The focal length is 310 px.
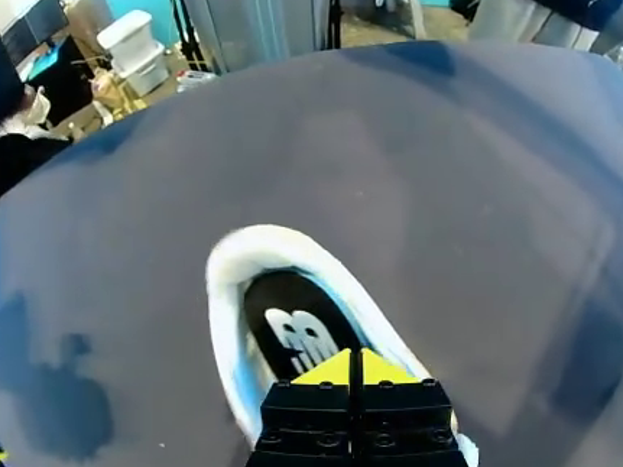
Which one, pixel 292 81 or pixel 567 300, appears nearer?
pixel 567 300

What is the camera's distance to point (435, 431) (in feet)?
0.206

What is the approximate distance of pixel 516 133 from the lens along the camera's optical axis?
0.279 m

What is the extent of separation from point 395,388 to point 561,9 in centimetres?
104.8

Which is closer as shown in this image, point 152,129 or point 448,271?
point 448,271

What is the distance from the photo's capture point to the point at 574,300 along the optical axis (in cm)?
19.9

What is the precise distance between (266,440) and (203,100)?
375mm

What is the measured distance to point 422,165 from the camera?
271mm

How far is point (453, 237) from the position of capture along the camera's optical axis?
0.238 m

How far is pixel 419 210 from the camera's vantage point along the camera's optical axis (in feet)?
0.827

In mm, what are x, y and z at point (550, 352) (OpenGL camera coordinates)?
(197, -103, -185)

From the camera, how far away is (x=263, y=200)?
0.272 meters

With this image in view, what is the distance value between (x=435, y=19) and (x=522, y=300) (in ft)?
7.577

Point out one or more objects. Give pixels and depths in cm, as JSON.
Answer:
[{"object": "white shoe", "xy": [227, 315], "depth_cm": 14.1}, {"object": "black insole", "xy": [291, 333], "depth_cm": 15.1}]

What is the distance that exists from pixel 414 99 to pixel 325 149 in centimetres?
12.5

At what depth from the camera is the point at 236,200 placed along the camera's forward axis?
0.275 meters

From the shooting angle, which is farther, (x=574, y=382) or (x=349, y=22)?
(x=349, y=22)

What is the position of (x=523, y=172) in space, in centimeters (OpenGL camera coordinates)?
(21.8, 6.5, -25.8)
